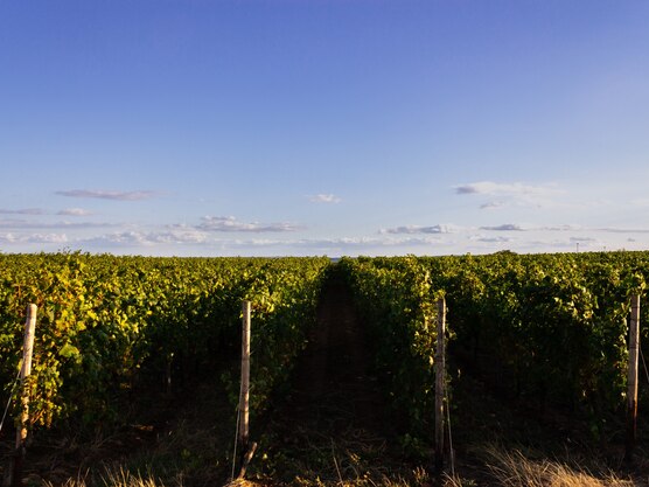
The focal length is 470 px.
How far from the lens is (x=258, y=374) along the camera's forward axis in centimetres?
868

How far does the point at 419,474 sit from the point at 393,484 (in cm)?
52

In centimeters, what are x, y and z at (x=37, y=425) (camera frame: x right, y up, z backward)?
(-468, -298, -766)

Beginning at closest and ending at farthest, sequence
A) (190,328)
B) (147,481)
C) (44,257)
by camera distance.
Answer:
1. (147,481)
2. (190,328)
3. (44,257)

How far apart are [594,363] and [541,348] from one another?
123cm

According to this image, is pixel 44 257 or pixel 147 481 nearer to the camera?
pixel 147 481

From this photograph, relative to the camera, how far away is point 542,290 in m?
9.70

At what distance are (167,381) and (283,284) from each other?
3831mm

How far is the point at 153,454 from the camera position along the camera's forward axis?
25.1 feet

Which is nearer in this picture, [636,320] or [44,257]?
[636,320]

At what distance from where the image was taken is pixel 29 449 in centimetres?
798

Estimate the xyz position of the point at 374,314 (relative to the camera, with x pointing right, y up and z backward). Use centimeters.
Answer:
(150, -217, -1439)

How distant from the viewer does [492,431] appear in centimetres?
865

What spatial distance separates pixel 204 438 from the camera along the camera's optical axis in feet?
27.2

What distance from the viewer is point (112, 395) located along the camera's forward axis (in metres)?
10.1

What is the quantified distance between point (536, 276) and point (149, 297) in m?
8.89

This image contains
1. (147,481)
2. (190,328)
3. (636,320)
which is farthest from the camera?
(190,328)

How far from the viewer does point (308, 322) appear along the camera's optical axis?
17.1 m

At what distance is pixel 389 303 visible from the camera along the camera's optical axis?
37.2ft

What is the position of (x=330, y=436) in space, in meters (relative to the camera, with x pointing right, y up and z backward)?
(0.11, -3.41, -8.35)

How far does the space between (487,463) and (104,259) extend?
32.4 m

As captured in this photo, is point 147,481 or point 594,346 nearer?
point 147,481

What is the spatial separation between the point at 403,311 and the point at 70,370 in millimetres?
6007
